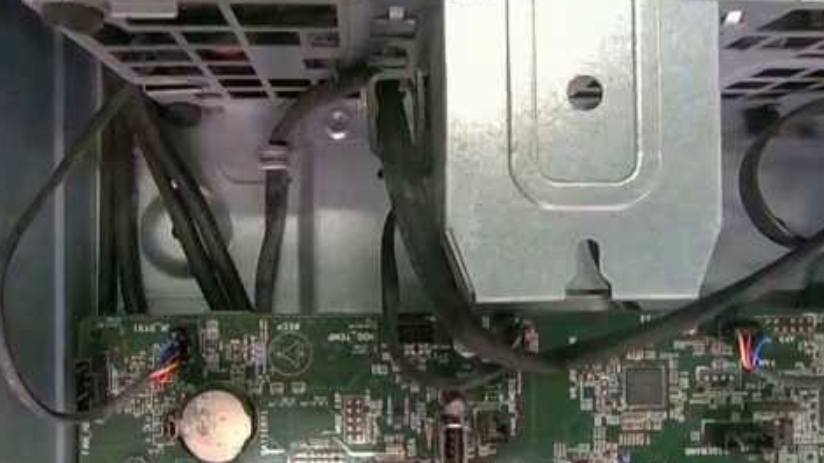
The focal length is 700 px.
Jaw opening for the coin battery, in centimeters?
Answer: 2.0 cm or so.
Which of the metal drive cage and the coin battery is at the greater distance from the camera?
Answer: The coin battery lies farther out.
